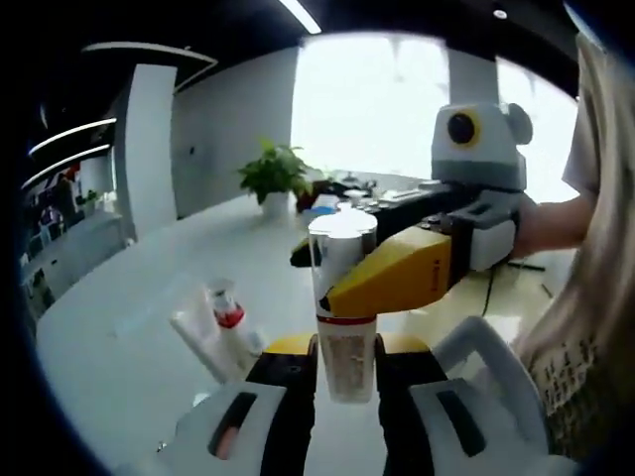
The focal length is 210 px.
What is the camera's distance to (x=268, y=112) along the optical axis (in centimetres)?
204.3

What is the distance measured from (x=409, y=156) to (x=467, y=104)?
2.132 meters

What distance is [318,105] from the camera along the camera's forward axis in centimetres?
193.7

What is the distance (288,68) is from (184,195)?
2323 millimetres

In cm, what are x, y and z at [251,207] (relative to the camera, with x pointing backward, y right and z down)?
(-115.5, -51.0, -21.3)

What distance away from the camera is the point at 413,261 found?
0.220 ft

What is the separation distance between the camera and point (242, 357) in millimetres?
247

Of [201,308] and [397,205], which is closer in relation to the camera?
[397,205]

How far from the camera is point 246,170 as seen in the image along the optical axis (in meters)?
0.876

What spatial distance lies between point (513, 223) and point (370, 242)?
0.255ft

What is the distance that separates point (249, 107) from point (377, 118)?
1.557 metres

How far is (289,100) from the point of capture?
195.7cm

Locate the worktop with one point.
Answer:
(149, 326)

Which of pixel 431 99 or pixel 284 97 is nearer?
pixel 431 99

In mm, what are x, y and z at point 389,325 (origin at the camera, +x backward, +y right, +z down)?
(-392, 103, 164)

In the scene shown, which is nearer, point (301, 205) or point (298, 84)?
point (301, 205)

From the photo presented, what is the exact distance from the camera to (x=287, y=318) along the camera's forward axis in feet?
1.319

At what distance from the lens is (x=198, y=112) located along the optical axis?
205.0 cm
